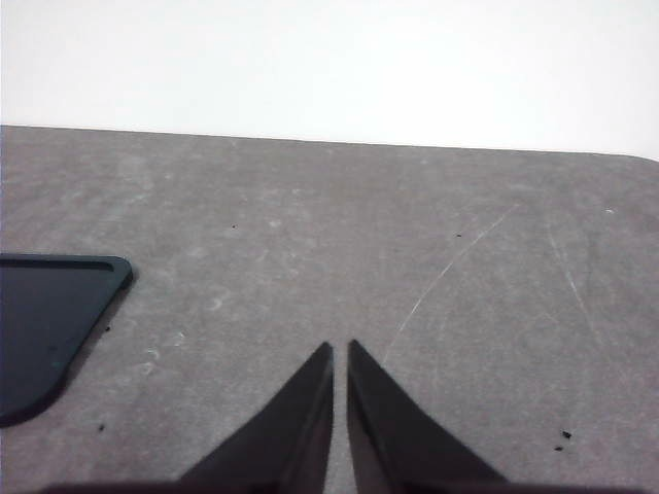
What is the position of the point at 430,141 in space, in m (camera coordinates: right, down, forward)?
(0.140, -0.158, 0.701)

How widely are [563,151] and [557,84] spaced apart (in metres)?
0.116

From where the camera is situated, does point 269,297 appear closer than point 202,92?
Yes

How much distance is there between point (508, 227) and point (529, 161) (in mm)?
246

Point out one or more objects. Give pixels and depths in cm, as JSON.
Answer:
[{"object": "black tray", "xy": [45, 308], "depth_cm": 32.8}]

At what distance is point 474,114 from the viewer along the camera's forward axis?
68.0cm

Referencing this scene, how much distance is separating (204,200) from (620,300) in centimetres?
40.7

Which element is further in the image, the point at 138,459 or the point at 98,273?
the point at 98,273

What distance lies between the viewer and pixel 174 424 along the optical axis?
0.255m

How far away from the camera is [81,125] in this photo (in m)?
0.692

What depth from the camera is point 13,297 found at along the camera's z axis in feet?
1.098

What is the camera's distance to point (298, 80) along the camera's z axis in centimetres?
66.1

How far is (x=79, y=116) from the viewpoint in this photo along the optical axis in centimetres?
68.7

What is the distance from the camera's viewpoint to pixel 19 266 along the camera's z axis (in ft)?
1.215

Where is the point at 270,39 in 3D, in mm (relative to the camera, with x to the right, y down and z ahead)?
(-92, -281, 635)

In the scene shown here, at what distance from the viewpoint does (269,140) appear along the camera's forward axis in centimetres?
69.9

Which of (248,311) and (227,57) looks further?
(227,57)

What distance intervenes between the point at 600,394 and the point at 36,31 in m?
0.765
